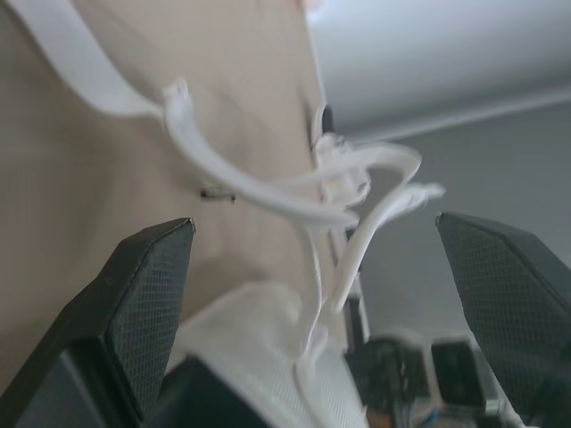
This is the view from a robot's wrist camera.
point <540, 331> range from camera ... 6.2 centimeters
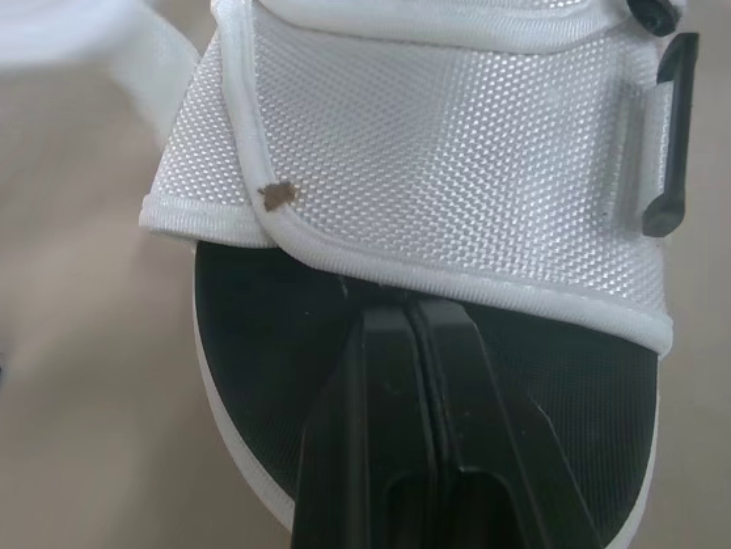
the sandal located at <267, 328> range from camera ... 9.7 centimeters
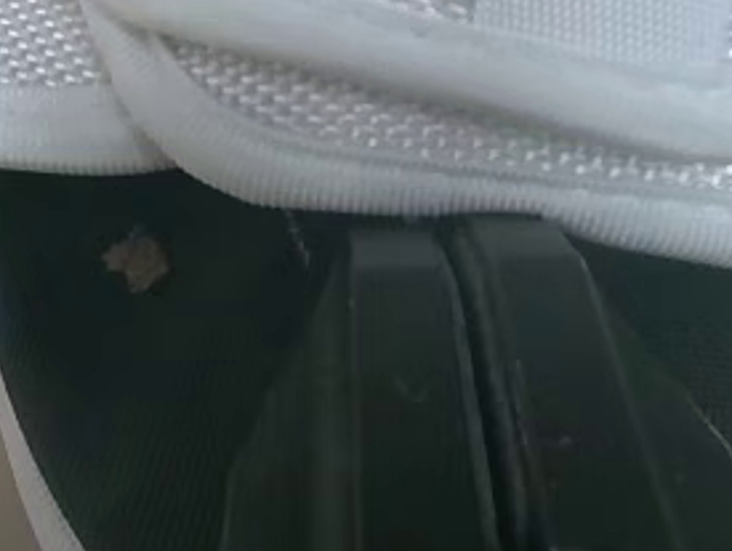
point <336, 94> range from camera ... 8.5 centimeters
